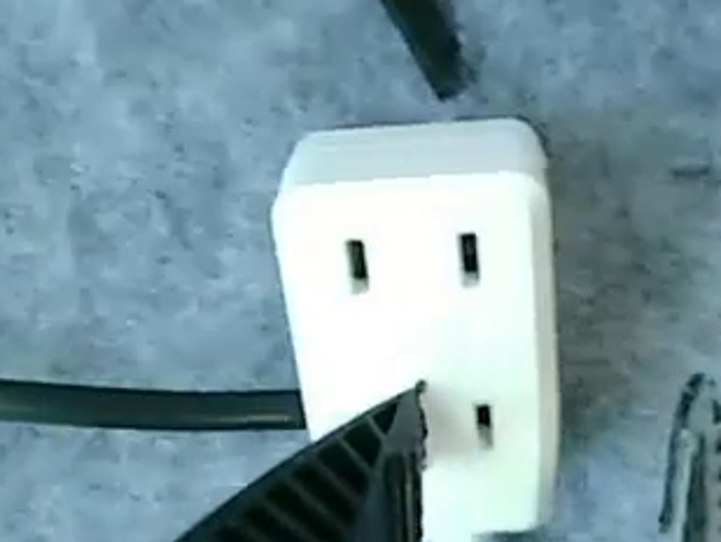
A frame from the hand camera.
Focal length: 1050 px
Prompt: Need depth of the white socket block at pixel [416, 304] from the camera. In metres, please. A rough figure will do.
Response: 0.12 metres

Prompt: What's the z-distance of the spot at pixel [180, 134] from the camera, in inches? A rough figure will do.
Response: 5 inches

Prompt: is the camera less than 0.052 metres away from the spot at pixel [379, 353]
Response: nope

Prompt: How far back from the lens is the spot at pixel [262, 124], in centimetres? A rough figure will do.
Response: 13 centimetres

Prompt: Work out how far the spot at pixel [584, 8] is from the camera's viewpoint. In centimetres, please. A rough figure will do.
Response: 12 centimetres

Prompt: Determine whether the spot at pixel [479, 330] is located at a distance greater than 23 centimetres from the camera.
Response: nope

